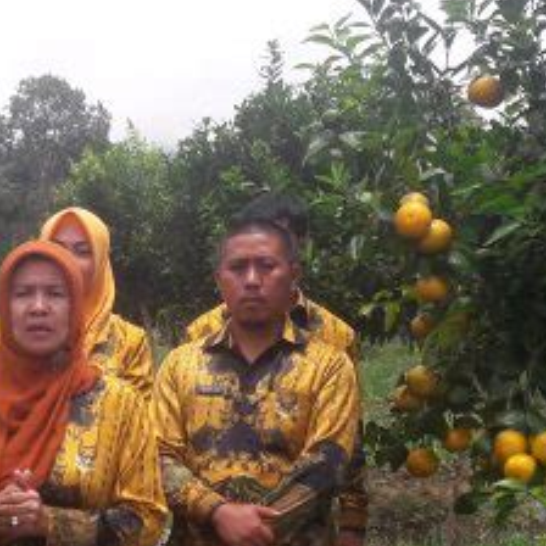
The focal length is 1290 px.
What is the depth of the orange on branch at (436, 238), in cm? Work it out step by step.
Edge pixels: (435, 217), (435, 253)
Actual size ≈ 7.3 cm
Size in the image = 253 - 217 = 36 px
Depth = focal length * actual size / size in the image = 1290 * 7.3 / 36 = 261.6 cm
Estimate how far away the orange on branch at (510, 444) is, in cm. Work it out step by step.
Edge pixels: (503, 429), (503, 465)
Actual size ≈ 6.9 cm
Size in the image = 465 - 429 = 36 px
Depth = focal length * actual size / size in the image = 1290 * 6.9 / 36 = 247.2 cm
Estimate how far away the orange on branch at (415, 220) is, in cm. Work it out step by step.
Edge pixels: (413, 201), (413, 240)
Actual size ≈ 7.8 cm
Size in the image = 240 - 201 = 39 px
Depth = focal length * actual size / size in the image = 1290 * 7.8 / 39 = 258.0 cm
